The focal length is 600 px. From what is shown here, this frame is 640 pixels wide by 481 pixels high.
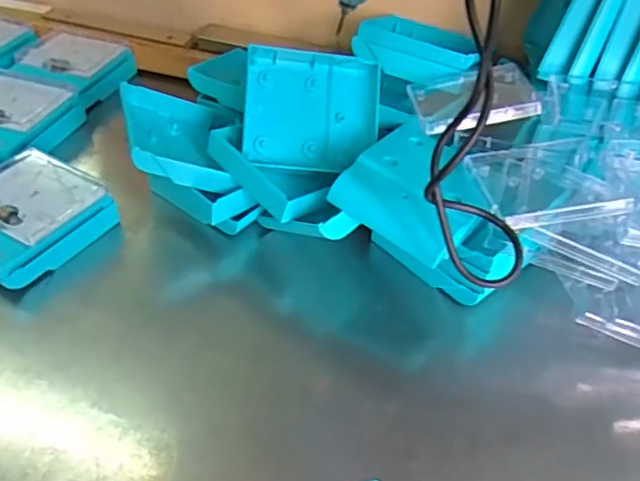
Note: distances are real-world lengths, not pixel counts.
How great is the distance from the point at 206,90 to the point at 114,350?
0.278m

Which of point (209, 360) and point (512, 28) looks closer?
point (209, 360)

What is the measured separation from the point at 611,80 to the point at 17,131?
1.780 feet

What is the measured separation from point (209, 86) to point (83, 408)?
0.331 m

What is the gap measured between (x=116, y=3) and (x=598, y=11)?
0.577 metres

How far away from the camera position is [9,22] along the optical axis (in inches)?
29.52

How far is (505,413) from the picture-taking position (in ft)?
1.368

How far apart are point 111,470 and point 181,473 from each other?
1.67 inches

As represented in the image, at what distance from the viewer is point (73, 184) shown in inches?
19.82

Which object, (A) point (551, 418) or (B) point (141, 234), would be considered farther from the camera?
(B) point (141, 234)

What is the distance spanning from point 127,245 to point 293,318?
0.533 feet

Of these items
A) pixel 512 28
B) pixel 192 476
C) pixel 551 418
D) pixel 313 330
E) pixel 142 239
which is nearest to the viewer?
pixel 192 476

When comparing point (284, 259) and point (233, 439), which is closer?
point (233, 439)

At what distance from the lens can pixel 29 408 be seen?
39.4cm

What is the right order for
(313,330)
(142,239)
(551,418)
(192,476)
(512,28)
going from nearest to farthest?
(192,476) < (551,418) < (313,330) < (142,239) < (512,28)

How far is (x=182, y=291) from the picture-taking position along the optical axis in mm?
499

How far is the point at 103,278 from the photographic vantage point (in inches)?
19.55

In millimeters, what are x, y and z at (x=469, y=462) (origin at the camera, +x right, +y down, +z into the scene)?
(97, 145, 389)

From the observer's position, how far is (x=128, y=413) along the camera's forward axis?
0.396 m

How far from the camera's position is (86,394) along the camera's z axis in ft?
1.324

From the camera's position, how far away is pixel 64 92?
0.616 metres

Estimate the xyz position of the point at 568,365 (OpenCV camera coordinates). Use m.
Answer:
(0.187, 0.094, 0.448)

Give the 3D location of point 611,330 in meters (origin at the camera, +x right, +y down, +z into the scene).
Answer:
(0.209, 0.064, 0.427)
